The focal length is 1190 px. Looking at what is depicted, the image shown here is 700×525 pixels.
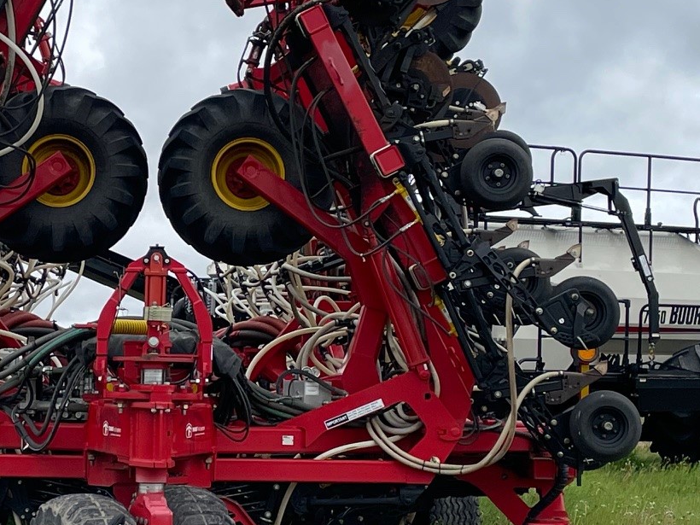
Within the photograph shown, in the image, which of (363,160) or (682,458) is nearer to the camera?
(363,160)

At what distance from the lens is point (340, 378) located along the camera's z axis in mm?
6479

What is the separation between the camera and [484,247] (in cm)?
618

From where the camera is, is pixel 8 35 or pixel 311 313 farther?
pixel 311 313

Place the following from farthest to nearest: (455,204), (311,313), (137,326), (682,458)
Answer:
(682,458)
(311,313)
(455,204)
(137,326)

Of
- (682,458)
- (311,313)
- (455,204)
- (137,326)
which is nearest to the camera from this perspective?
(137,326)

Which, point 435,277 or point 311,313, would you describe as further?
point 311,313

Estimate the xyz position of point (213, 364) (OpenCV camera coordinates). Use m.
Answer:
(-0.66, 0.49, 5.71)

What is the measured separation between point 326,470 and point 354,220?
50.0 inches

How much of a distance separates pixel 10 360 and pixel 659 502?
637 centimetres

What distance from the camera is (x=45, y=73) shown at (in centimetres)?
607

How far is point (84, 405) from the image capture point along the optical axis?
590 cm

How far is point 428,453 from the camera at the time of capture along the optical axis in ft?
20.3

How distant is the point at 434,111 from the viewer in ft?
21.3

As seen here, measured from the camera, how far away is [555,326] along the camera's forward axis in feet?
20.1

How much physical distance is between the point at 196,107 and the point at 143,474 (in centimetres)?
232

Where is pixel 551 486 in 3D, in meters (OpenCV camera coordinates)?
(1.04, 1.18, 6.44)

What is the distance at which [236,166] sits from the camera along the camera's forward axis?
637cm

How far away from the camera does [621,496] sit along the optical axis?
418 inches

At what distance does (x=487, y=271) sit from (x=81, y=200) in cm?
214

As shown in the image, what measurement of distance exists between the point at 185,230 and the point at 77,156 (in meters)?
0.70

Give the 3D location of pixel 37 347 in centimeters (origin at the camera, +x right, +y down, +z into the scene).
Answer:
(-152, 41, 565)

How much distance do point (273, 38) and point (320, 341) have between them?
2120 millimetres
